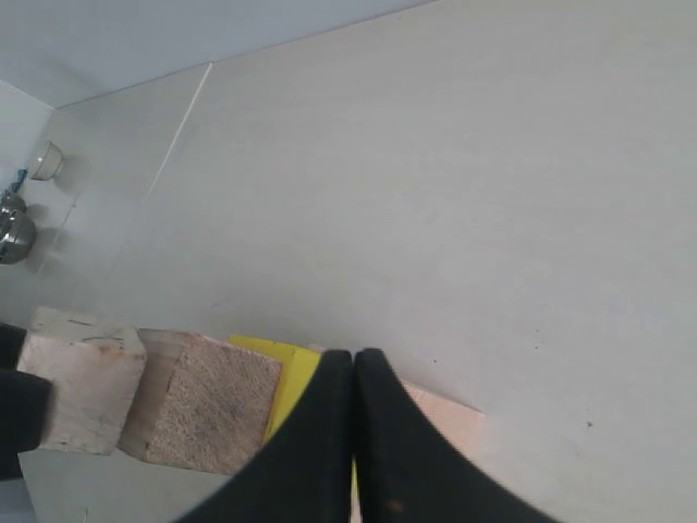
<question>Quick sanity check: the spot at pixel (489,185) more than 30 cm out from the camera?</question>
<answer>Yes.</answer>
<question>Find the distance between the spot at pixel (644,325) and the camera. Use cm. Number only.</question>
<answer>27.3</answer>
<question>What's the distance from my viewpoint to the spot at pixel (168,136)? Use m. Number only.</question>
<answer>0.905</answer>
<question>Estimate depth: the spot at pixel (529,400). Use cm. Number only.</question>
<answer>29.8</answer>
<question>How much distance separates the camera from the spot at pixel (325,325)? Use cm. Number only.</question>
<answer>44.2</answer>
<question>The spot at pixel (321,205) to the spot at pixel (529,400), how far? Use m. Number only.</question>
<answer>0.276</answer>
